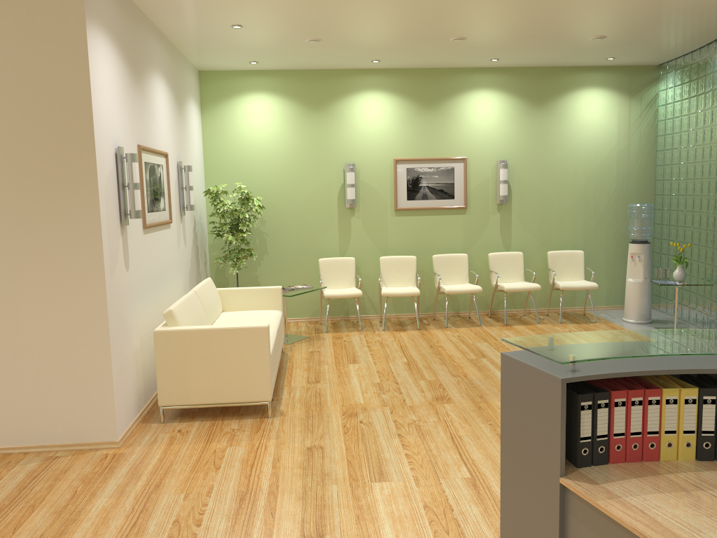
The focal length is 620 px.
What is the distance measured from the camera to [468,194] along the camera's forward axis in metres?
8.47

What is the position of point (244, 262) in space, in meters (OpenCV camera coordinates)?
(-1.41, -0.08, 7.62)

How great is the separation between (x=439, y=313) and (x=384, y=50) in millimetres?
3564

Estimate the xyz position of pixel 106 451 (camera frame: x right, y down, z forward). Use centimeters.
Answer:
(-175, 127, 432)

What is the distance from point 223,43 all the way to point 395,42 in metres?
1.84

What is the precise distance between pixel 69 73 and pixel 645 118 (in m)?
7.37

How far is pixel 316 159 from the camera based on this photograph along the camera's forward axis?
8268mm

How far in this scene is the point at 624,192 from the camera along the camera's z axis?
8623 millimetres

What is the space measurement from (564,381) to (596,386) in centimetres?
25

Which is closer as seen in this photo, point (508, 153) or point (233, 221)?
point (233, 221)

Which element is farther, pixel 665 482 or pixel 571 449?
pixel 571 449

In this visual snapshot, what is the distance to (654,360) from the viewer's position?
2.39m

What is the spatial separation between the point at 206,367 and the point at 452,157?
4897mm

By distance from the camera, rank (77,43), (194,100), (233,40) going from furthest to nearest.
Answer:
(194,100)
(233,40)
(77,43)

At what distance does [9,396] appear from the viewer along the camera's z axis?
169 inches

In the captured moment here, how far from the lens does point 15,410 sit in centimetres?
430

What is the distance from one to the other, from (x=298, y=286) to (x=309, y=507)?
425 cm

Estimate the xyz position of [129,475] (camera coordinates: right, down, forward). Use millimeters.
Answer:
(-1451, 1309, 3940)

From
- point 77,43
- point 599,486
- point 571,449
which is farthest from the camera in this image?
point 77,43

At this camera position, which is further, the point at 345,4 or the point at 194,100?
the point at 194,100

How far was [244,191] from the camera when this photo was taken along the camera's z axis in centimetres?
767

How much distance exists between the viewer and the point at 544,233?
339 inches

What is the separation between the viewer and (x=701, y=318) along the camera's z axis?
751cm
